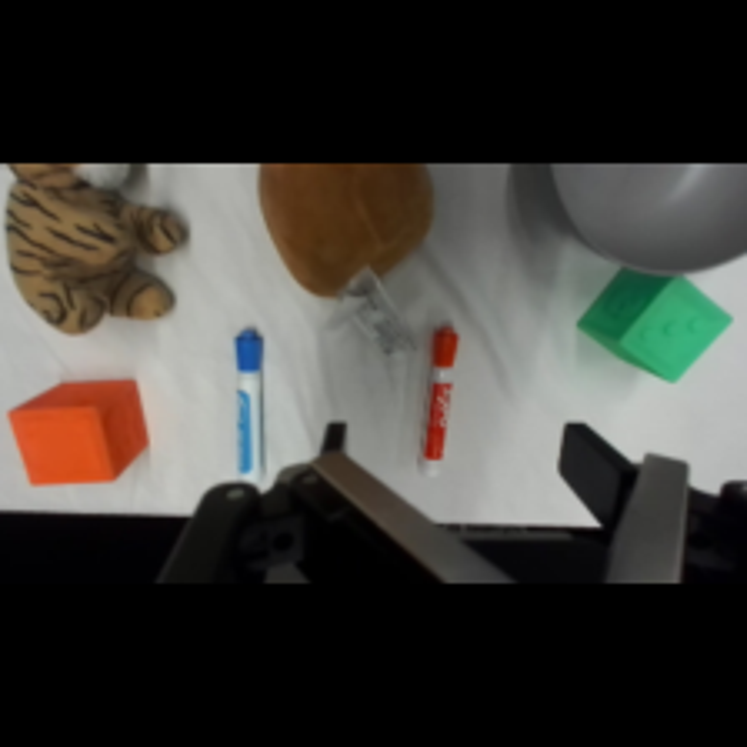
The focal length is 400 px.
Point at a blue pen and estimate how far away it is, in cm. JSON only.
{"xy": [248, 401], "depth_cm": 31.1}
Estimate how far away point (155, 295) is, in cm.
27.1
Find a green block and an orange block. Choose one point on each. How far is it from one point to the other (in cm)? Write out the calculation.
Green block: at (655, 321), depth ≈ 26.3 cm
Orange block: at (78, 431), depth ≈ 26.5 cm
Difference in the image plane ≈ 38.5 cm
Depth difference = 26.5 - 26.3 = 0.2 cm
Distance = √(difference in the image plane² + depth difference²) = √(38.5² + 0.2²) = 38.5 cm
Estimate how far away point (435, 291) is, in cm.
29.9
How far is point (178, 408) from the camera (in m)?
0.316
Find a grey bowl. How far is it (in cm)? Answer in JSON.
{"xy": [641, 208], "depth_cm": 26.9}
